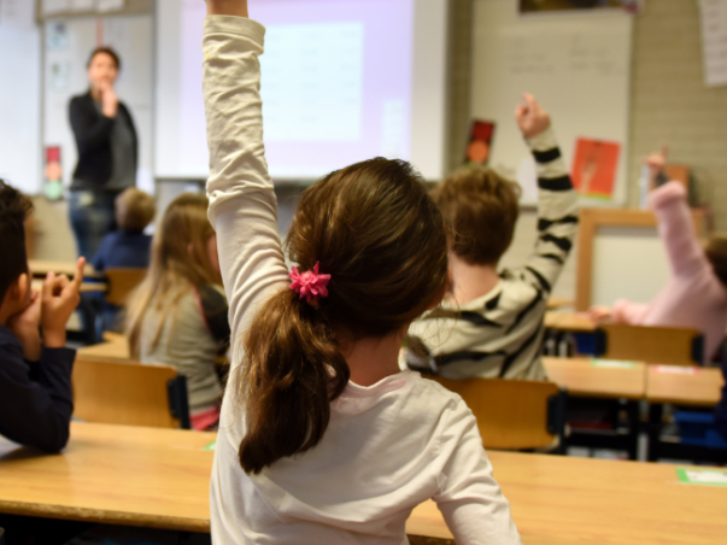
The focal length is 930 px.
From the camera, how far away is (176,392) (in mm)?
2012

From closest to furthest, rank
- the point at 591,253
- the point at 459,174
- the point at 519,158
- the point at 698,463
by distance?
1. the point at 459,174
2. the point at 698,463
3. the point at 591,253
4. the point at 519,158

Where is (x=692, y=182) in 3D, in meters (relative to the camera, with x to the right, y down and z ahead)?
(1.86, -0.51, 5.46)

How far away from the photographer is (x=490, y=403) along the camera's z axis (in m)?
1.90

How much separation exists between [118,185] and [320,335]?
5123 mm

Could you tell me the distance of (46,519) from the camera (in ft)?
4.88

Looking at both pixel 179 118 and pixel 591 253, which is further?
pixel 179 118

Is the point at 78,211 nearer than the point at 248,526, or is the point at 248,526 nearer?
the point at 248,526

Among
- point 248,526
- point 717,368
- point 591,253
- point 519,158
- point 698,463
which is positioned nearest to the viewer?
point 248,526

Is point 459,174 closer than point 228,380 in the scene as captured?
No

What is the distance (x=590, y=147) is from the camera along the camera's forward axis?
5577 millimetres

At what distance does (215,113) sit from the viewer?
1.03 metres

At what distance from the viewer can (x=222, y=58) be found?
103cm

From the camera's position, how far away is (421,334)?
71.0 inches

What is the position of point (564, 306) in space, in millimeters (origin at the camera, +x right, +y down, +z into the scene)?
(1021, 177, 4847)

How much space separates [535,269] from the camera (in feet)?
6.60

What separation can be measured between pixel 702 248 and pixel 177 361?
2043mm

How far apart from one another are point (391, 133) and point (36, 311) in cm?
431

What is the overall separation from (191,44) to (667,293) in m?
3.85

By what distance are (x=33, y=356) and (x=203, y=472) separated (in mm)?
382

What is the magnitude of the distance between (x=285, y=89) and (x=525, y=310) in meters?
4.22

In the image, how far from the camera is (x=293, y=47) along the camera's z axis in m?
5.89

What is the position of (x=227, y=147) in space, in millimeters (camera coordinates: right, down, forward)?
(-151, -138, 1017)
